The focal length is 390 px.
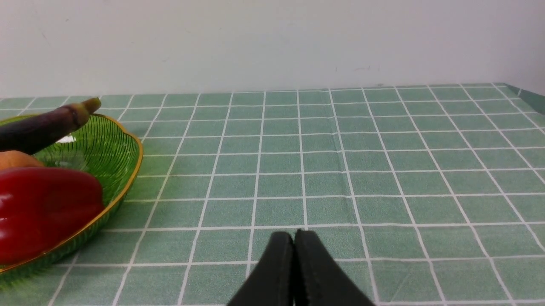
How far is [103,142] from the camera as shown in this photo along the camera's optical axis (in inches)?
18.31

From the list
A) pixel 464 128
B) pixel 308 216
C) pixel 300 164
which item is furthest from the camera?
pixel 464 128

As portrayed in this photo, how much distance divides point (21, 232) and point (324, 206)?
0.26 meters

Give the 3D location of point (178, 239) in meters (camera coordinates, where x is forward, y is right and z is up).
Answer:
(0.368, -0.097, -0.075)

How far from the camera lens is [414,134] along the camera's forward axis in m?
0.51

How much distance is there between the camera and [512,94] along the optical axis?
0.60 meters

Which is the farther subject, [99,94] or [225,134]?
[99,94]

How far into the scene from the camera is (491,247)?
35.3cm

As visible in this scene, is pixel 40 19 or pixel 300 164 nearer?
pixel 300 164

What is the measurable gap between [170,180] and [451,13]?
0.45 metres

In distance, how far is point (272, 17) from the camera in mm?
555

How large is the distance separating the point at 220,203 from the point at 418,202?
0.21 m

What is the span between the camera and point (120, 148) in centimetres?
45.0

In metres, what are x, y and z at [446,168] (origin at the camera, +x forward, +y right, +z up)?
(0.450, 0.192, -0.009)

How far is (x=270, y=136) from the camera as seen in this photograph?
0.52 metres

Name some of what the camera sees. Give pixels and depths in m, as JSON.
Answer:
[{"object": "plate", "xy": [110, 153], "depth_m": 0.458}]

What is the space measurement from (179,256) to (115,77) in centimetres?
38.0

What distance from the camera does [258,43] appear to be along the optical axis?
0.58 m
